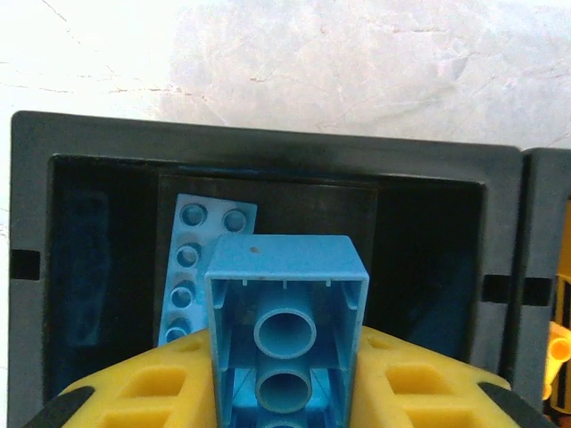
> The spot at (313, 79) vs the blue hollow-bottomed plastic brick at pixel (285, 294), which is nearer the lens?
blue hollow-bottomed plastic brick at pixel (285, 294)
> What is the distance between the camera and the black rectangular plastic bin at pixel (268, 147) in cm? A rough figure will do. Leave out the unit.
8
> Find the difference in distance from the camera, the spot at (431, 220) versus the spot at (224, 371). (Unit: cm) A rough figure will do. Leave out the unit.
3
